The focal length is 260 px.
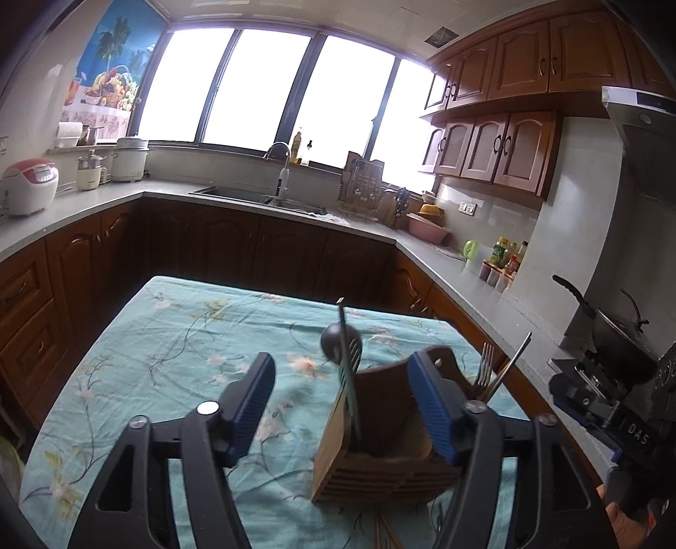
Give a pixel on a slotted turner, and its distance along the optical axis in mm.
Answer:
(349,363), 160 mm

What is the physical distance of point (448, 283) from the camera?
0.890 meters

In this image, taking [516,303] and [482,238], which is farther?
[482,238]

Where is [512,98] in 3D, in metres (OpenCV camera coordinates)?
(0.744, -0.832, 0.715)

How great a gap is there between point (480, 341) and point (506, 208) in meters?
1.003

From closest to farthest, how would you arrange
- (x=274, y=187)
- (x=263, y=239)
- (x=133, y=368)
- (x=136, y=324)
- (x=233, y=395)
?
(x=233, y=395) → (x=133, y=368) → (x=136, y=324) → (x=263, y=239) → (x=274, y=187)

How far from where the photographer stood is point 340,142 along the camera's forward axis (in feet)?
5.693

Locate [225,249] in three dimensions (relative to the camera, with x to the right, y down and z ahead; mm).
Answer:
(-593, -199, 1224)

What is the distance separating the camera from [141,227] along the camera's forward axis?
1.059 m

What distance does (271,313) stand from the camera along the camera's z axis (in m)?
0.489

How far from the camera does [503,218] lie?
126.2 cm

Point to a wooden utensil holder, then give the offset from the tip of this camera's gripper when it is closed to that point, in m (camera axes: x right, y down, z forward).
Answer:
[380,439], offset (0.036, 0.104, 0.078)

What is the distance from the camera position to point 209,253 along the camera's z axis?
1.214 m

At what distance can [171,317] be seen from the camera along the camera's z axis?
0.376 metres

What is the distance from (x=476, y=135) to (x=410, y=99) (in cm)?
86.9

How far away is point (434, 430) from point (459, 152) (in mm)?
1614

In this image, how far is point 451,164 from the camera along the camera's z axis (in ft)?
4.434

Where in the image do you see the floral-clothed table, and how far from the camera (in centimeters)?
(178, 338), 34.3 centimeters

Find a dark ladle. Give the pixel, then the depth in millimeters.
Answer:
(332,342), 198 millimeters

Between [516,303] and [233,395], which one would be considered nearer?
[233,395]

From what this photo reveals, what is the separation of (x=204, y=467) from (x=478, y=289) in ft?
3.501
